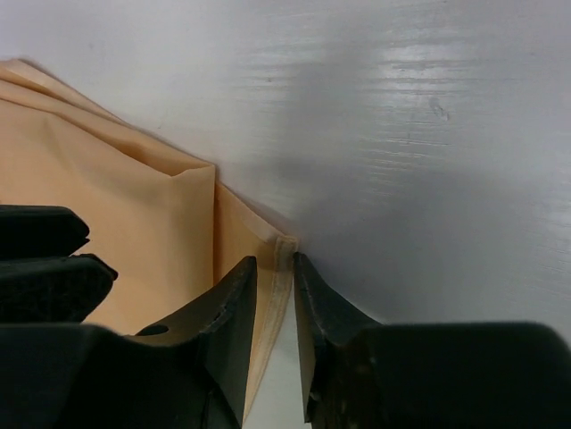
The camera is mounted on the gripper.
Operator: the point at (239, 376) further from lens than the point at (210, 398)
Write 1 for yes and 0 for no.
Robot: 1
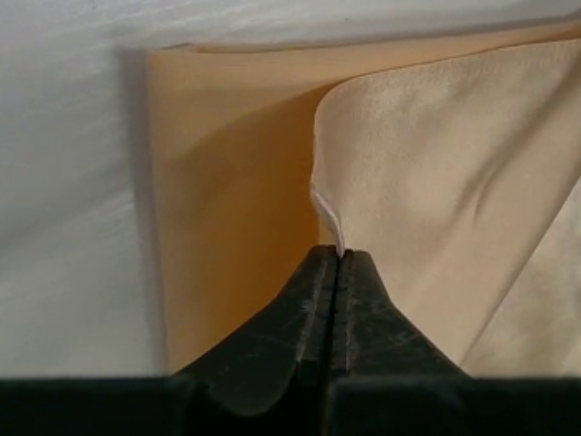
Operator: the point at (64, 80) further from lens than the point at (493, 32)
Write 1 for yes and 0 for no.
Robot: 0
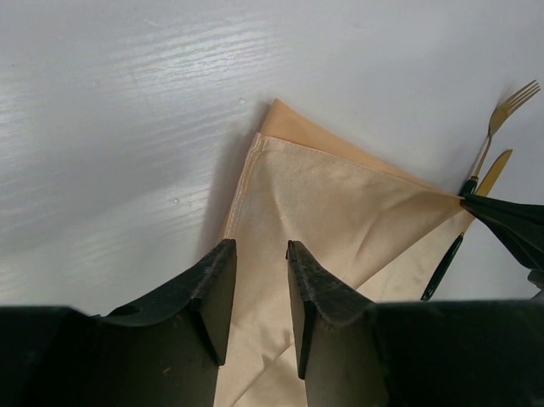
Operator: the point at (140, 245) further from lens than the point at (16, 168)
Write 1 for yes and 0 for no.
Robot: 1
